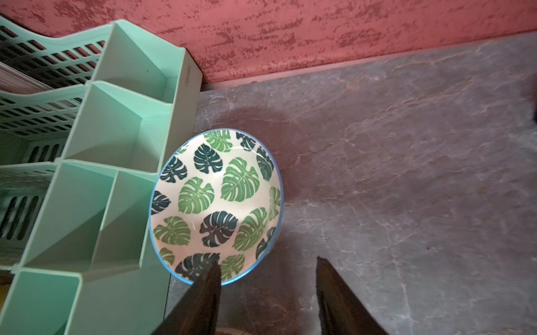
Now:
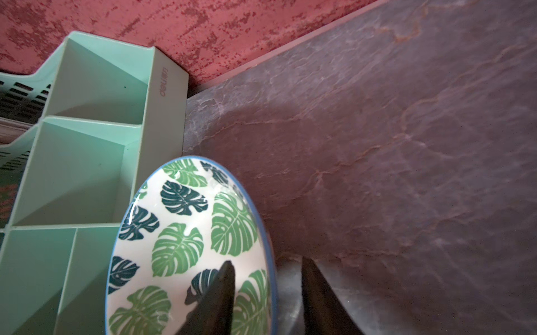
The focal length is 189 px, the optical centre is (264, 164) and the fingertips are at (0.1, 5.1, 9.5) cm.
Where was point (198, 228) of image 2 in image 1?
[211, 184]
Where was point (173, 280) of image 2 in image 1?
[191, 216]
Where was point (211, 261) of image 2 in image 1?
[220, 206]
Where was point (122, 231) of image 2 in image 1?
[162, 174]
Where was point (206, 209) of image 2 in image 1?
[220, 171]
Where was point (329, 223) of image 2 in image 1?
[302, 183]
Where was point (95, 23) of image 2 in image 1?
[144, 19]
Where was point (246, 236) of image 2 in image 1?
[250, 189]
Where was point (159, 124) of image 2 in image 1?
[182, 106]
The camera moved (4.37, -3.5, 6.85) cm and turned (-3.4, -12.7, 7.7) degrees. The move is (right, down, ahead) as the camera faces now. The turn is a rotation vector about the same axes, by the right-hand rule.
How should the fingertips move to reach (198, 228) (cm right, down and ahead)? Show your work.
Same point in image 1: (211, 184)
Lens distortion: small
Without the rotation = (211, 184) rotated by (3.4, 12.7, -7.7) degrees = (257, 176)
Parallax in x = 257 - 198 = 59 px
Pixels from centre = 257 - 264 = -7 px
Depth = (focal length × move right - pixels from centre × move ahead) / parallax = (189 × 4.37 - (-7) × 6.85) / 59 = (825.93 - (-47.95)) / 59 = 873.88 / 59 = 14.8 cm
Right of the camera ≈ -5.2 cm
Down from the camera ≈ 4.7 cm
Offset = (right, down, depth) - fingertips = (-5.2, 4.7, 14.8) - (0.1, 5.1, 9.5) = (-5.3, -0.4, 5.3) cm
Between the fingers? no
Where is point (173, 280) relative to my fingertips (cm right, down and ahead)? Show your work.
Same point in image 1: (191, 216)
Lens distortion: small
Without the rotation = (191, 216) rotated by (3.4, 12.7, -7.7) degrees = (243, 208)
Parallax in y = 208 - 280 = -72 px
Pixels from centre = 208 - 164 = 44 px
Depth = (focal length × move down - pixels from centre × move ahead) / parallax = (189 × (-3.5) - 44 × 6.85) / (-72) = (-661.5 - 301.4) / (-72) = -962.9 / (-72) = 13.4 cm
Right of the camera ≈ -6.5 cm
Down from the camera ≈ 7.7 cm
Offset = (right, down, depth) - fingertips = (-6.5, 7.7, 13.4) - (0.1, 5.1, 9.5) = (-6.6, 2.6, 3.9) cm
Between the fingers? no
